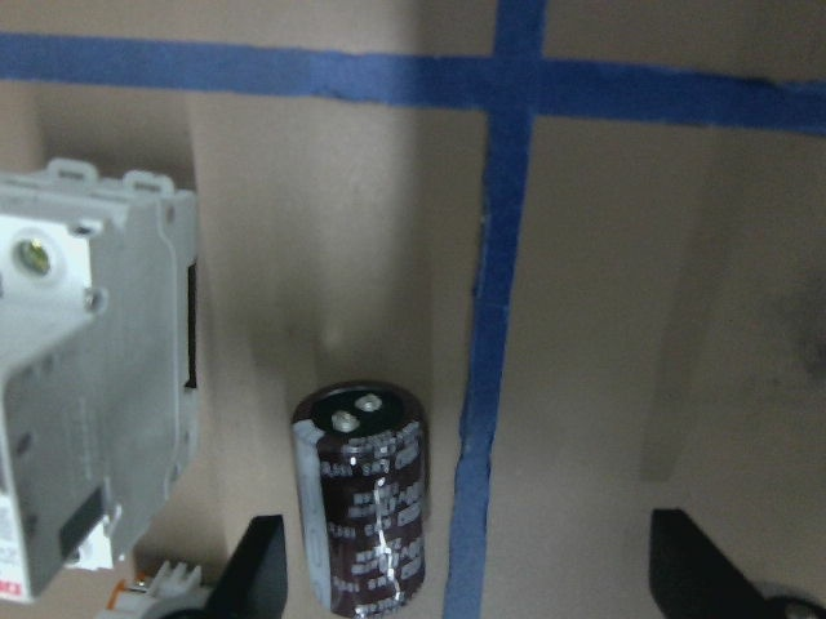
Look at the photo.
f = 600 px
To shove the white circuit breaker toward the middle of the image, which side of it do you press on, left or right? left
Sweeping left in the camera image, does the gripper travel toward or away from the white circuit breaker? toward
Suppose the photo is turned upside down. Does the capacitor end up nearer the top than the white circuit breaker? yes
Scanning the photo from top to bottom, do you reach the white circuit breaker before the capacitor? yes
